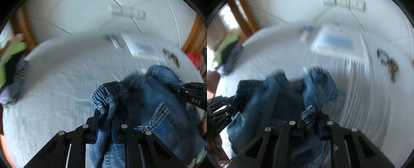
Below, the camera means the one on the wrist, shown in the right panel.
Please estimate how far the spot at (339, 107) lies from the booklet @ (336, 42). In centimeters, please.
19.2 centimeters.
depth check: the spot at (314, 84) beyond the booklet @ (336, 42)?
No.
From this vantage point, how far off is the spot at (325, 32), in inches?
9.4 inches.
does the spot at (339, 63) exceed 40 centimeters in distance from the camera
No.
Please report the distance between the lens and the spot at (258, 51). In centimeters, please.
27.6 centimeters.
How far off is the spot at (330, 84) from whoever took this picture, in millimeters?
122 millimeters.
